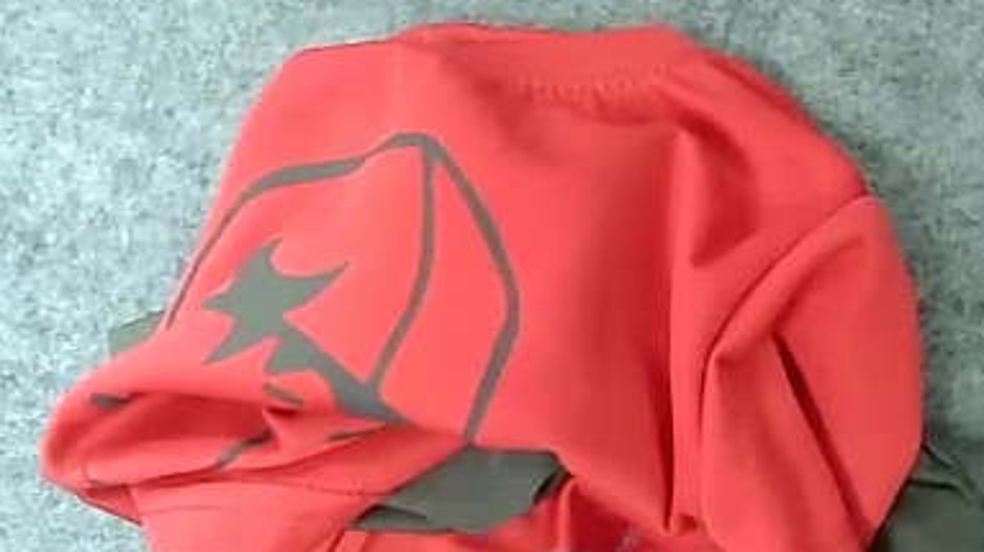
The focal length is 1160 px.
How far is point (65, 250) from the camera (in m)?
0.326
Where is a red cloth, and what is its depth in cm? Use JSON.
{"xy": [592, 250], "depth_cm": 23.9}
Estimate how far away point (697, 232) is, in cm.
24.0
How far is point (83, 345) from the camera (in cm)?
32.3
